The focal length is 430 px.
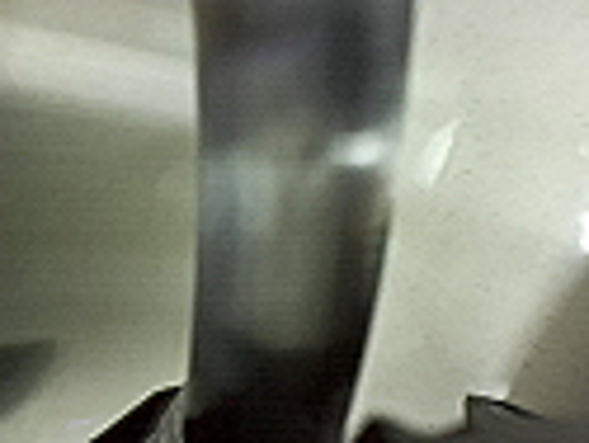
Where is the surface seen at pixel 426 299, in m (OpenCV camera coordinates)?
(0.209, 0.124, 0.701)

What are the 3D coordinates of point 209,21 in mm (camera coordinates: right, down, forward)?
(-18, -42, 87)

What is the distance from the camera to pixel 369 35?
0.275 feet

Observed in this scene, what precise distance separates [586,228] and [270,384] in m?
0.79

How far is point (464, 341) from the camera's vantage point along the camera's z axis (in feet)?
2.41

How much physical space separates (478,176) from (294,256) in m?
0.66

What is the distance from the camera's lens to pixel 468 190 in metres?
0.68

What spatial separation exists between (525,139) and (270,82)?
0.71 meters

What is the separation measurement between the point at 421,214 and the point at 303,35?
61.7 cm

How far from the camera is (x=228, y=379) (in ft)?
0.32

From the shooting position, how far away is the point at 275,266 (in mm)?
89

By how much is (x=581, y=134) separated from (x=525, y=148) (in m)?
0.10

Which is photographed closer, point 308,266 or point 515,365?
point 308,266

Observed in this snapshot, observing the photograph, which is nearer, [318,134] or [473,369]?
[318,134]

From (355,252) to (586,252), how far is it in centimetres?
79.3

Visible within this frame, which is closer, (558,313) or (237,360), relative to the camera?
(237,360)

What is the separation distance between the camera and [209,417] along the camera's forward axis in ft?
0.33

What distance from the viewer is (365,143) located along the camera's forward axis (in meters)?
0.09

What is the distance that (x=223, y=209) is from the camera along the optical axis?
89mm

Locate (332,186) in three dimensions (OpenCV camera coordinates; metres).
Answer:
(0.007, -0.007, 0.085)

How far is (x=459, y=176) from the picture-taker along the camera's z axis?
672 mm
